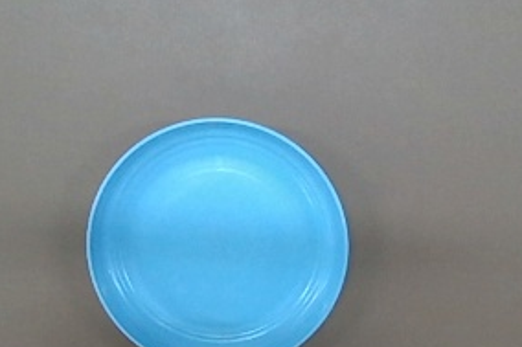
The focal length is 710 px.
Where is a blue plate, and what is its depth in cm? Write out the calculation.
Pixel: (215, 228)
Edges: (87, 246), (348, 246)
Apparent span = 348 - 87 = 261 px
Physical span ≈ 19.8 cm
Depth = focal length × physical span / apparent span = 710 × 19.8 / 261 = 53.9 cm
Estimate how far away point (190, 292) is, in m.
0.567
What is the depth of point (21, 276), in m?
0.568
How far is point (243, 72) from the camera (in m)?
0.540
